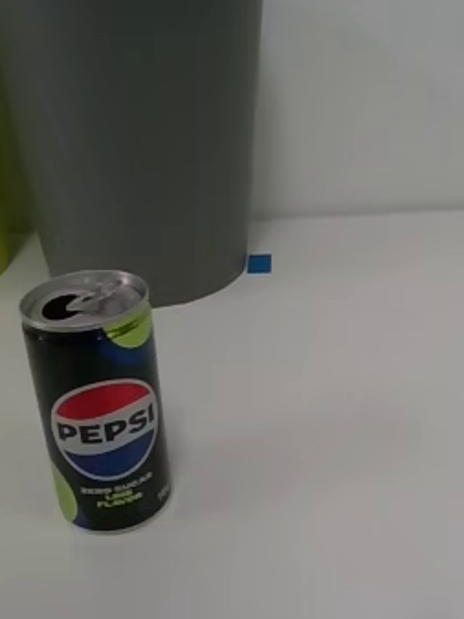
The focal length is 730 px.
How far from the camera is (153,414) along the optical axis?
306 mm

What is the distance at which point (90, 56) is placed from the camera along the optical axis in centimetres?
42.2

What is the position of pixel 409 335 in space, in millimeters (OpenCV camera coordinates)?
(114, 16, 463)

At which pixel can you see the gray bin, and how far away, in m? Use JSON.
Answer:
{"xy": [132, 120], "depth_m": 0.446}

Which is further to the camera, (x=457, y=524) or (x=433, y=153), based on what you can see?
(x=433, y=153)

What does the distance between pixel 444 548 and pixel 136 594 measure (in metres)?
0.126

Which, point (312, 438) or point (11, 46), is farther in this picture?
point (11, 46)

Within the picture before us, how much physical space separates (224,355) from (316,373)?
60mm

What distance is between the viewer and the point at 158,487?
32.0cm

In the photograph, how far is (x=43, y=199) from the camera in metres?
0.499

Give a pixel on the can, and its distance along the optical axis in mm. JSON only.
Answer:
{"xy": [98, 399], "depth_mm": 284}

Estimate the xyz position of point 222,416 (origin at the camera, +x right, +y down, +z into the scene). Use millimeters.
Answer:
(-5, 57, 392)

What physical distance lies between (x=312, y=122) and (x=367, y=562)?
0.434 m

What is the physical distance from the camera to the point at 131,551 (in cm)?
30.6

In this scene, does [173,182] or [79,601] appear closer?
[79,601]

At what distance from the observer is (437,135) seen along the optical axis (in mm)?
638

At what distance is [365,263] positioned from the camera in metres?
0.569

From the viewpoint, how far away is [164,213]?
1.590 feet

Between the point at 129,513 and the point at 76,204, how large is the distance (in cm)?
23.9
